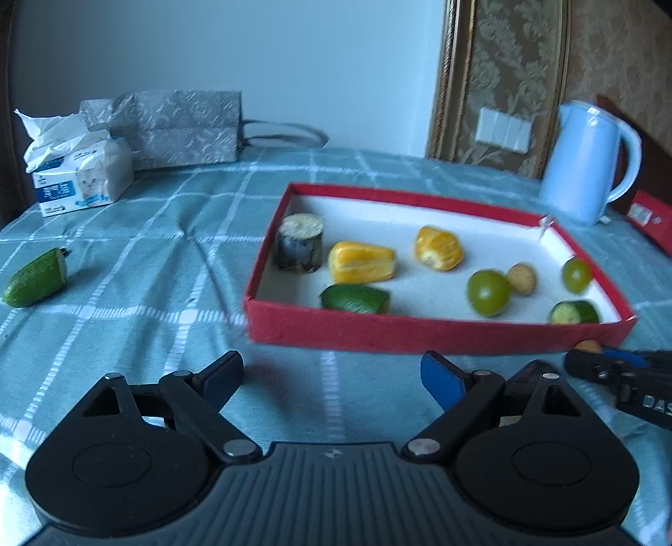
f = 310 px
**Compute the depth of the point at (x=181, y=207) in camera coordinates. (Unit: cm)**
Approximately 32.0 centimetres

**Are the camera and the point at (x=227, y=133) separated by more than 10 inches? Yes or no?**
Yes

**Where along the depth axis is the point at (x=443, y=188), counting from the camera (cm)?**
Approximately 45.4 centimetres

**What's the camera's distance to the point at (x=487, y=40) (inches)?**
Approximately 20.5 inches

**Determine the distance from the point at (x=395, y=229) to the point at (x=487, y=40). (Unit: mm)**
Approximately 646 millimetres

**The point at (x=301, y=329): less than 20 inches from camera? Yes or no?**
Yes

